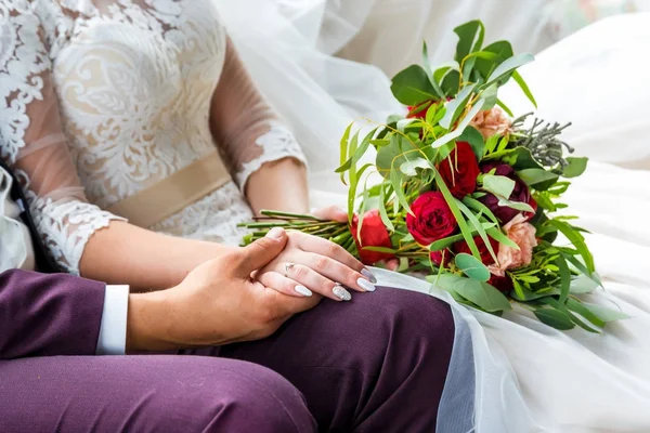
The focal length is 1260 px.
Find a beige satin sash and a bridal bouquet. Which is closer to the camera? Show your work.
Beige satin sash: pixel (173, 192), depth ≈ 143.5 cm
Bridal bouquet: pixel (468, 193), depth ≈ 117.6 cm
Depths: 117.6 < 143.5
Closer to the camera: bridal bouquet
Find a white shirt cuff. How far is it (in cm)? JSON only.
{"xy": [114, 322], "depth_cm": 118.0}
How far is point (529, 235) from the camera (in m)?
1.18
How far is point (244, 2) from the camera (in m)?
1.70
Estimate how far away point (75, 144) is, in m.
1.38
